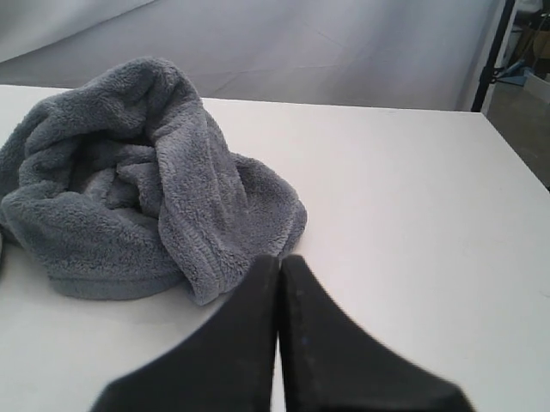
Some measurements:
Say which is more distant from the camera: the surface at column 38, row 263 or the dark stand at column 491, row 53.
Answer:
dark stand at column 491, row 53
Say which is more distant from the camera: the surface at column 184, row 223 or the towel at column 130, row 180.
Answer:
towel at column 130, row 180
Say which is more distant from the camera: the surface at column 426, row 45 or the surface at column 440, row 317.
Answer:
surface at column 426, row 45
Say which is more distant from the camera: the surface at column 186, row 370 or the surface at column 547, row 154.
Answer:
surface at column 547, row 154
Looking at this photo, what's the depth of the surface at column 98, row 322? I need it in cm.
Answer:
31.4
